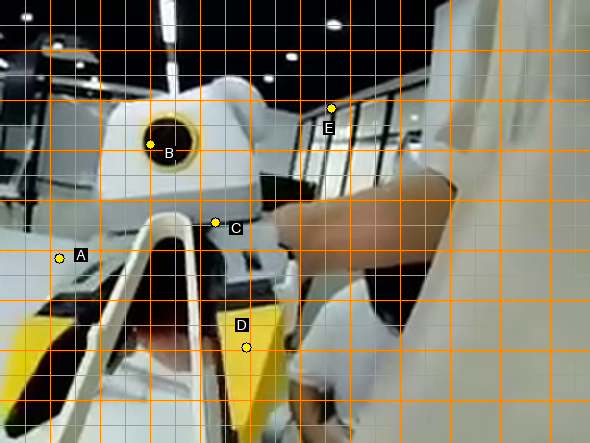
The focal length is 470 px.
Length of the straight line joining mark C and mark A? 1.4 meters
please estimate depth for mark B 0.2 meters
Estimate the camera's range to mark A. 1.4 meters
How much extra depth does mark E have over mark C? 6.0 meters
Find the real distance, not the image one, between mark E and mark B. 6.2 meters
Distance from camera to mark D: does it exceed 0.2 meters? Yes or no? No
